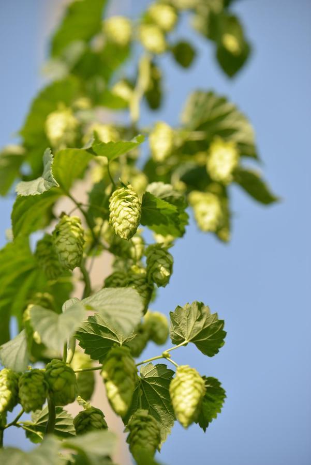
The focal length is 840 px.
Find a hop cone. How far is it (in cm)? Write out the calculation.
Location: (119, 378)
Opposite edges: (118, 346), (121, 416)
Size in pixels = sqrt((121 - 118)^2 + (416 - 346)^2) = 70 px
Actual size ≈ 4.2 cm
Depth = focal length * actual size / size in pixels = 840 * 4.2 / 70 = 50.4 cm
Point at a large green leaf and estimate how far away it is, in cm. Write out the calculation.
Location: (154, 396)
Opposite edges: (151, 363), (161, 442)
Size in pixels = sqrt((161 - 151)^2 + (442 - 363)^2) = 80 px
Actual size ≈ 5.5 cm
Depth = focal length * actual size / size in pixels = 840 * 5.5 / 80 = 57.8 cm
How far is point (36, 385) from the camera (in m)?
0.525
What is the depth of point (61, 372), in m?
0.529
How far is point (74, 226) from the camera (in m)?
0.601
